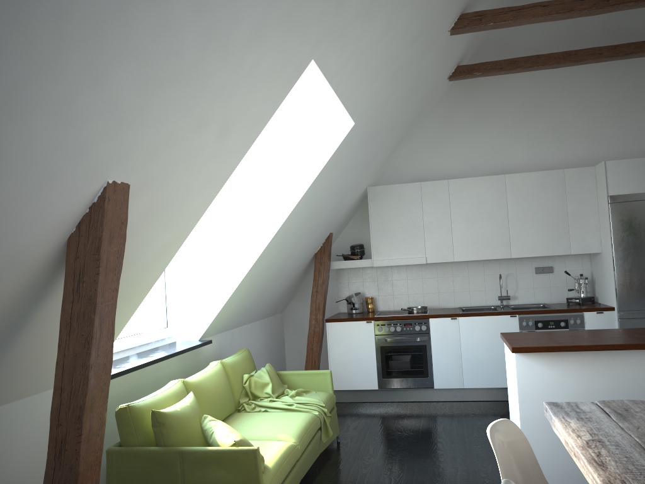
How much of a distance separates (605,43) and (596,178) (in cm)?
167

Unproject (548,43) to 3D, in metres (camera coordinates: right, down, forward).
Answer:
(2.59, -2.27, 6.41)

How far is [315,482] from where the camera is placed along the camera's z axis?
388cm

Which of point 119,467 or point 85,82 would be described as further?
point 119,467

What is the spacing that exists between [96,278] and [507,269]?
5254mm

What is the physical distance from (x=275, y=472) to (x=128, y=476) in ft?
2.50

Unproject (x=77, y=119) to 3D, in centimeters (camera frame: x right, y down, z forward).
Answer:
(-78, -39, 177)

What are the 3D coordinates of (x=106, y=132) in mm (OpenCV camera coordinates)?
(-746, -377, 1926)

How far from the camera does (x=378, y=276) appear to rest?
6743 mm

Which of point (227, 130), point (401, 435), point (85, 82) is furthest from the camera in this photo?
point (401, 435)

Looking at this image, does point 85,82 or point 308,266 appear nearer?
point 85,82

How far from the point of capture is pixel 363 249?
657 centimetres

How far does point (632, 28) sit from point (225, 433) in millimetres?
6160

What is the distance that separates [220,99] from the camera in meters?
2.42

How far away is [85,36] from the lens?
1585mm

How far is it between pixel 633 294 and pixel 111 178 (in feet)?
16.8

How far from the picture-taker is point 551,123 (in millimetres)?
6380

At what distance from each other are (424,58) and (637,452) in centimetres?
374

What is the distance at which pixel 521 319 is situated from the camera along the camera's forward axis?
223 inches

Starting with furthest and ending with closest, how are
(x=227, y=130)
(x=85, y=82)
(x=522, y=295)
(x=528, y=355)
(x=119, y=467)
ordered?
(x=522, y=295)
(x=528, y=355)
(x=119, y=467)
(x=227, y=130)
(x=85, y=82)

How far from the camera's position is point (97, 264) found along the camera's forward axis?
211 centimetres

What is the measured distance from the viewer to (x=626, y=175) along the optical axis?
550 cm

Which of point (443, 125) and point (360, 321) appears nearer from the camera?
point (360, 321)
